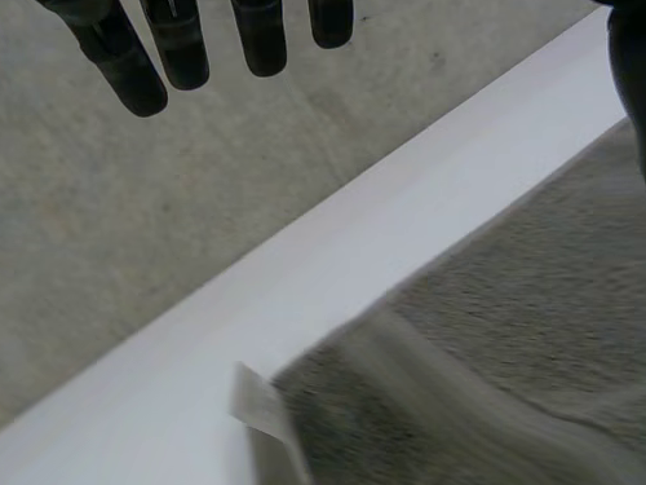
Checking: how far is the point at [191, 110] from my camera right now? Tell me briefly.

I'd estimate 59 cm.

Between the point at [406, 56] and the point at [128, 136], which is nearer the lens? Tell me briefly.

That's the point at [128, 136].

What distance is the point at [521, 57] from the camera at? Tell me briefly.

Maybe 76 cm.

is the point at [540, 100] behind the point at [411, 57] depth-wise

no

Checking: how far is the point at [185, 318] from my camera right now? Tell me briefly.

Estimated at 54 cm.

